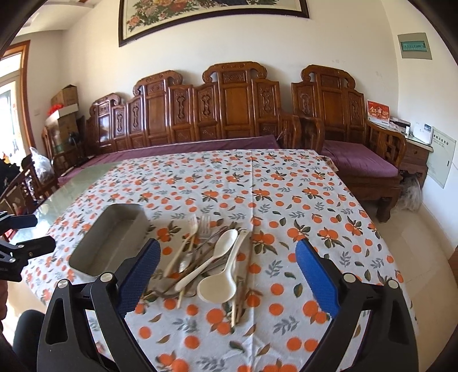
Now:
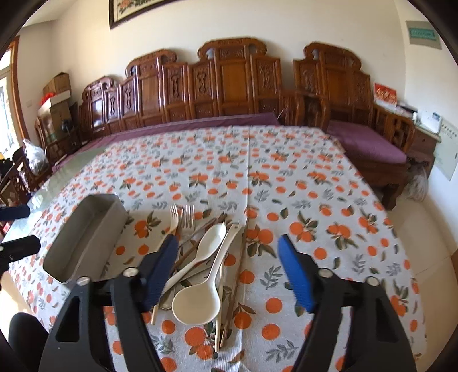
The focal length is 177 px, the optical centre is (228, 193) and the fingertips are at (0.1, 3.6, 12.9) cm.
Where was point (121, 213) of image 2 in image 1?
[144, 221]
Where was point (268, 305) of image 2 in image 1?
[272, 289]
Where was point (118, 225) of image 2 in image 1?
[142, 232]
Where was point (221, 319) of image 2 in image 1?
[236, 301]
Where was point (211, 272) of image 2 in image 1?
[226, 266]
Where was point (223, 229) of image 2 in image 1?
[235, 234]
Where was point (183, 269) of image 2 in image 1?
[203, 264]
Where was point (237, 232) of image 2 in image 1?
[246, 236]
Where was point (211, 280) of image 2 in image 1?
[227, 272]
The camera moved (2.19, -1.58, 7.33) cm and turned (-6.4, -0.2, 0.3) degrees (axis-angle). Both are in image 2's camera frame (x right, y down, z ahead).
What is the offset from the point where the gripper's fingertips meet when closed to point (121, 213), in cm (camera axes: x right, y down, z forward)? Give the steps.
In image 1: (144, 221)
Lens distortion: too large to triangulate
Depth by eye ≈ 29.4 cm
Right of the camera ≈ -20.6 cm
Down from the camera ≈ 3.9 cm
Offset = (right, down, depth) - fingertips = (-20.6, 3.9, 29.4) - (0.1, 3.6, 12.9) = (-20.7, 0.3, 16.5) cm
If I closed now, would that point be between the fingertips? no
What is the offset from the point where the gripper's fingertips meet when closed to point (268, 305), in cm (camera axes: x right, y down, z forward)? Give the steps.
In image 1: (272, 289)
Lens distortion: too large to triangulate
Depth by eye ≈ 17.9 cm
Right of the camera ≈ 4.9 cm
Down from the camera ≈ 13.6 cm
Offset = (right, down, depth) - fingertips = (4.9, 13.6, 17.9) - (0.1, 3.6, 12.9) = (4.8, 10.0, 5.0) cm
If I closed now, would that point be between the fingertips? no
